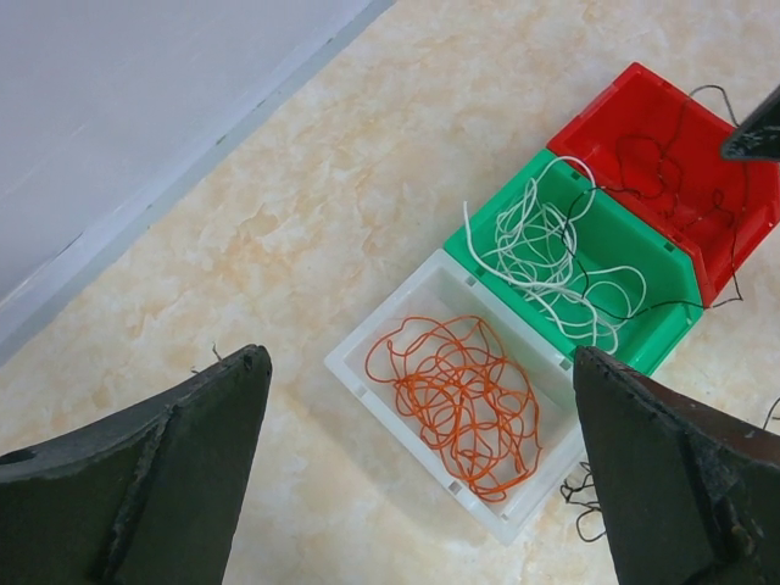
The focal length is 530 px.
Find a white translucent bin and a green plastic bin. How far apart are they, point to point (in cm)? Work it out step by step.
White translucent bin: pixel (441, 293), depth ≈ 40.4 cm
Green plastic bin: pixel (620, 240), depth ≈ 41.3 cm
Difference in the image plane ≈ 14.7 cm
Depth difference = 41.3 - 40.4 = 0.9 cm
Straight-line distance = √(difference in the image plane² + depth difference²) = √(14.7² + 0.9²) = 14.7 cm
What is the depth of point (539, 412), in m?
0.42
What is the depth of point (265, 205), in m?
0.50
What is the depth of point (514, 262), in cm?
45.6
